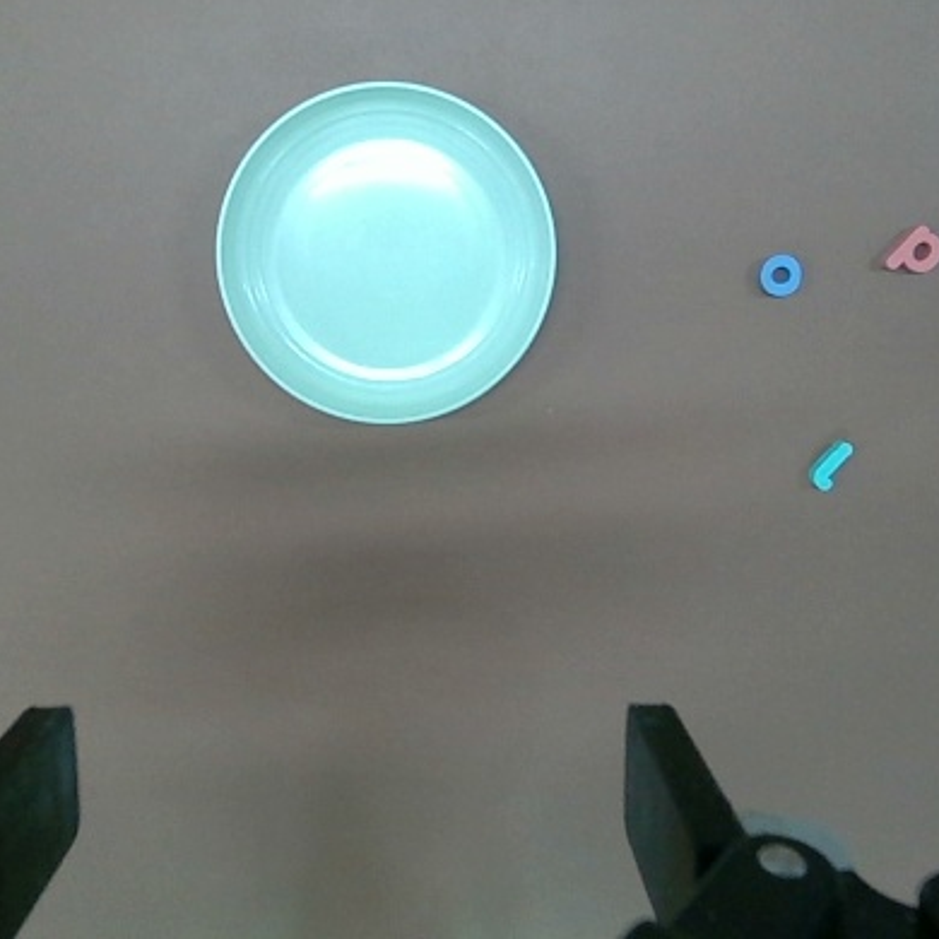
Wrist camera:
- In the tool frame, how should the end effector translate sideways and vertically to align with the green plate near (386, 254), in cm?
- Left: 0.6 cm, up: 9.8 cm.
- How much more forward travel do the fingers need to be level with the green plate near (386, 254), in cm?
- About 40.8 cm.
